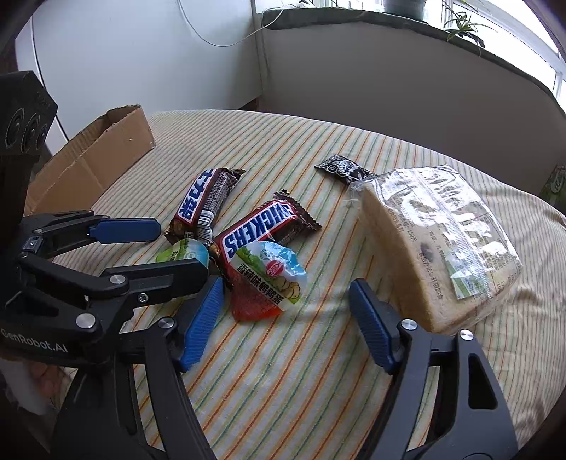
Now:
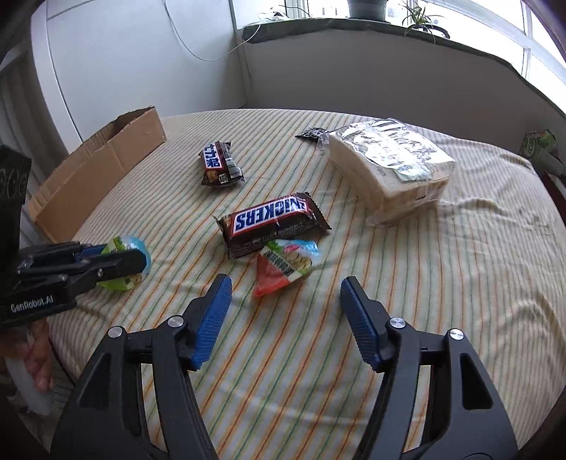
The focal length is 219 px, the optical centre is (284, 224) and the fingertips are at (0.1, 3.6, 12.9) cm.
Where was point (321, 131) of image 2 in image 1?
[350, 166]
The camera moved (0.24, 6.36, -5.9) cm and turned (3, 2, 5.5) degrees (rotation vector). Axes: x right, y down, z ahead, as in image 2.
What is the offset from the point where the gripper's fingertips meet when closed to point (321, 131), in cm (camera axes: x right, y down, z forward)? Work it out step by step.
In image 1: (350, 166)
Lens distortion: too large to triangulate
Depth ≈ 24.6 cm
Right of the camera ≈ 4.5 cm
Down from the camera ≈ -11.2 cm
Offset = (right, down, depth) - fingertips = (4.5, -11.2, 24.6) - (0.1, 3.6, 12.9) = (4.4, -14.8, 11.7) cm
Between the fingers? no
